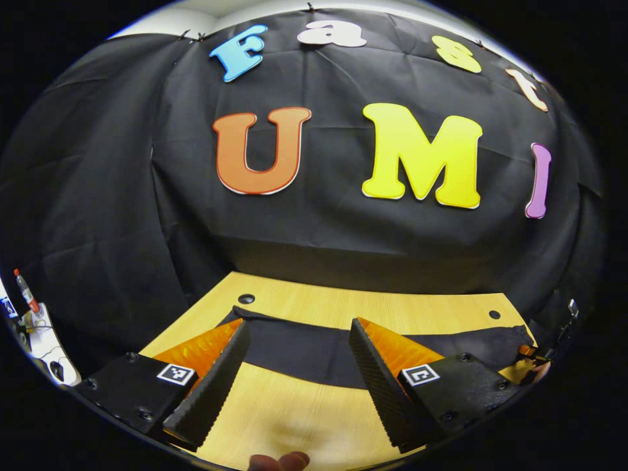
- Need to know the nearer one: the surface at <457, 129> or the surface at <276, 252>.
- I'd say the surface at <457, 129>.
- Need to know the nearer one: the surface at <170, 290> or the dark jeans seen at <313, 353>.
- I'd say the dark jeans seen at <313, 353>.
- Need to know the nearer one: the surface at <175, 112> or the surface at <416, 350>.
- I'd say the surface at <416, 350>.
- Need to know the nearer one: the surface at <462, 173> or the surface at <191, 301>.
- I'd say the surface at <462, 173>.
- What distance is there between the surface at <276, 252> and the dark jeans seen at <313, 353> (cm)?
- Somewhere around 36.7 centimetres.
